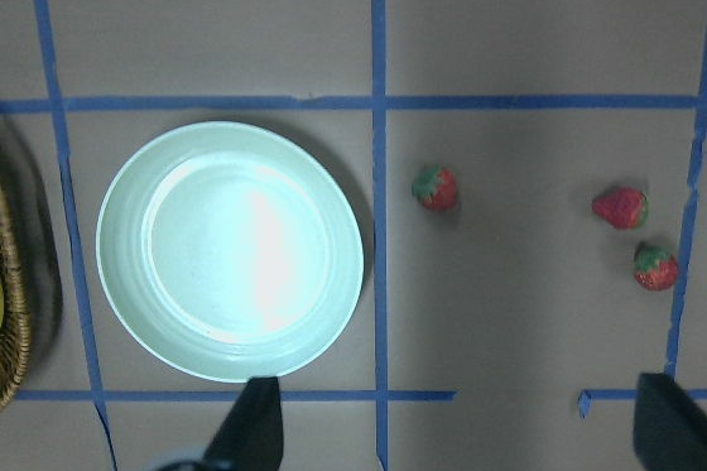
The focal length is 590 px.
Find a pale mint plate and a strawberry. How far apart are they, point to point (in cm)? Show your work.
Pale mint plate: at (229, 244), depth: about 45.1 cm
Strawberry: at (621, 206), depth: about 42.5 cm
Offset in the image plane: about 29.1 cm
Depth offset = 45.1 - 42.5 = 2.6 cm
Straight-line distance = sqrt(offset in the image plane^2 + depth offset^2) = sqrt(29.1^2 + 2.6^2) = 29.2 cm
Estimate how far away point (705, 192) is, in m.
0.45
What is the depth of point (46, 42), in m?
0.41
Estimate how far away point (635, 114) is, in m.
0.43
